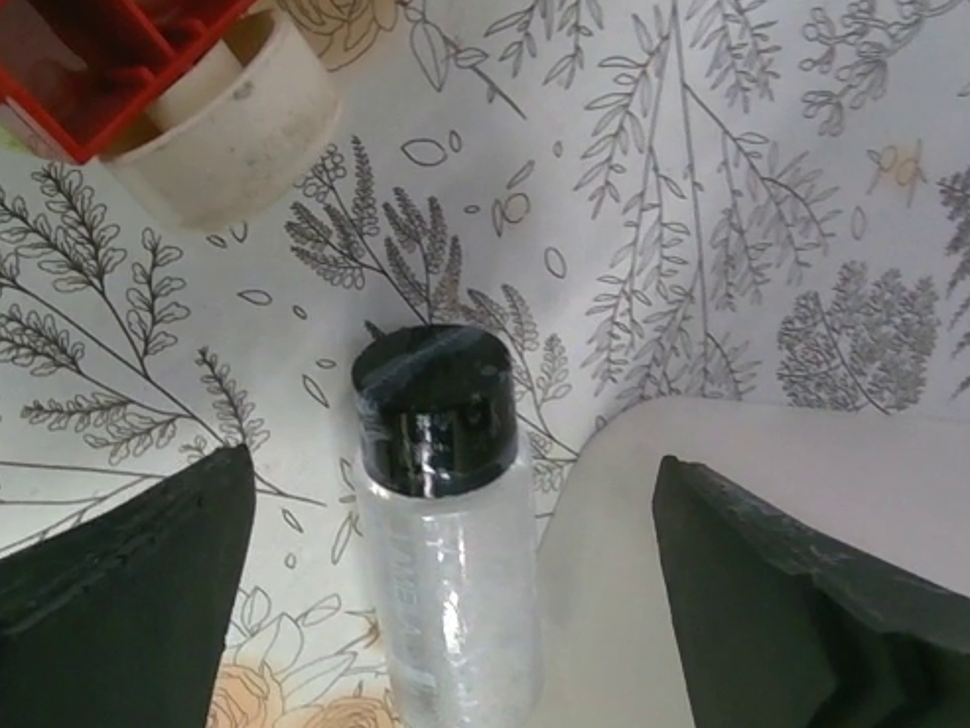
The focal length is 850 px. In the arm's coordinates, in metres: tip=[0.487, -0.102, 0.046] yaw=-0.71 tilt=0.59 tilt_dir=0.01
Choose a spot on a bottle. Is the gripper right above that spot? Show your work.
Bottle: pixel (444, 470)
Spot straight below the gripper: (451, 476)
Gap right in the image ≈ -0.001 m
Gap up in the image ≈ 0.002 m
Image right, in the arm's axes = (cos(yaw), sin(yaw)) = (cos(-0.71), sin(-0.71)) = (0.758, -0.652)
Image up, in the arm's axes = (-sin(yaw), cos(yaw)) = (0.652, 0.758)
Move = gap right × image right + gap up × image up = -0.001 × (0.758, -0.652) + 0.002 × (0.652, 0.758) = (0.001, 0.002) m
Goal = tip + move = (0.487, -0.102) + (0.001, 0.002) = (0.488, -0.100) m
Length of the move = √(0.001² + 0.002²) = 0.002 m
Lined up (within 0.02 m)? 0.002 < 0.02, so yes
